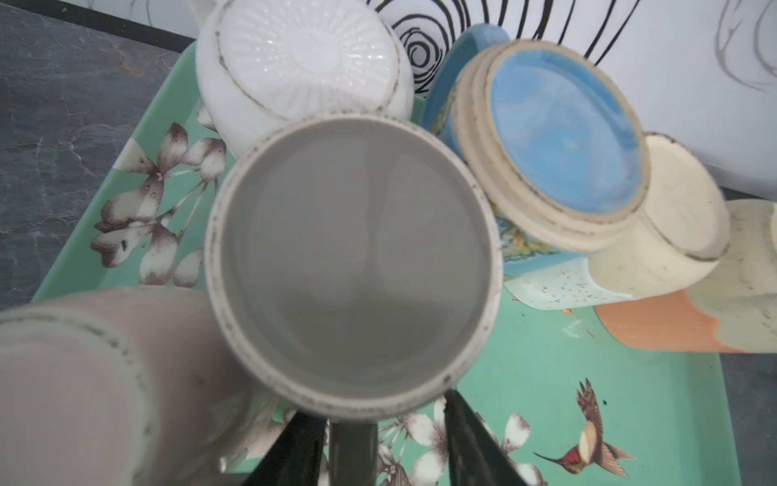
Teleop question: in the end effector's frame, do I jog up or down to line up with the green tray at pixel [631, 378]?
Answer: In the tool frame, the vertical direction toward the green tray at pixel [631, 378] is down.
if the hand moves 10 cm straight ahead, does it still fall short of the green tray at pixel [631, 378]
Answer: No
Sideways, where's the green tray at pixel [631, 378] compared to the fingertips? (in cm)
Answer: For the green tray at pixel [631, 378]: 19.3 cm to the right.
